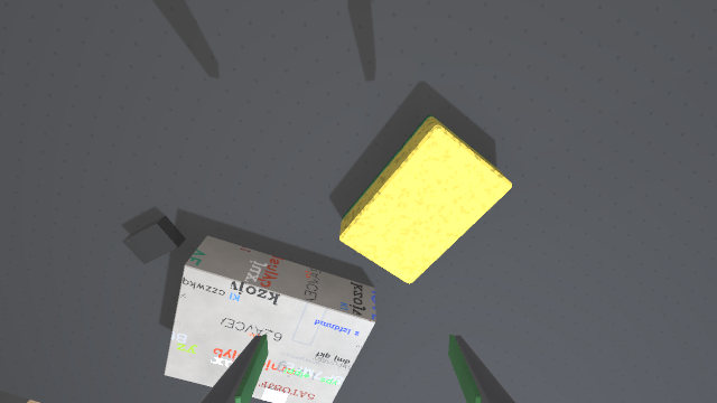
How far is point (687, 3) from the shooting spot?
0.216 m

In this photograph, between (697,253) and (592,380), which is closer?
(697,253)

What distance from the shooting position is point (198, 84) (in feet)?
0.801

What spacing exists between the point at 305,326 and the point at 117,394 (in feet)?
0.935

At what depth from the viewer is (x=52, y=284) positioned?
0.328 metres

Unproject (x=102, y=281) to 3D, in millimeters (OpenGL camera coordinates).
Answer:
(-240, -75, -325)

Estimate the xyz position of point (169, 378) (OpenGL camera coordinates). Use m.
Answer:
(-0.209, -0.196, -0.384)

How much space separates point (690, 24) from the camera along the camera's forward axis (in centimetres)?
22.1

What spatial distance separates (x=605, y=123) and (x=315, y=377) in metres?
0.312

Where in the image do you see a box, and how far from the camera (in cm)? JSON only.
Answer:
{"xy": [277, 306], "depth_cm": 27.6}

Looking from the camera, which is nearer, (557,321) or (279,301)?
(279,301)

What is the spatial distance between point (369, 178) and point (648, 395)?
0.399 meters

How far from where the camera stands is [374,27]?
0.226 metres

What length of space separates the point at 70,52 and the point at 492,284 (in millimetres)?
374

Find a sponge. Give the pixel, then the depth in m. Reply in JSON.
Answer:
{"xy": [422, 200], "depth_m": 0.244}

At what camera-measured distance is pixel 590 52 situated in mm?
230

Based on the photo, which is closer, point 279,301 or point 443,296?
point 279,301

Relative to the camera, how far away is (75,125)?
0.851 ft

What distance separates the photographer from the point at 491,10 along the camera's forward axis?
22.0cm

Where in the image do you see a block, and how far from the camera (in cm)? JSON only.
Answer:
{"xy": [155, 240], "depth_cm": 28.7}
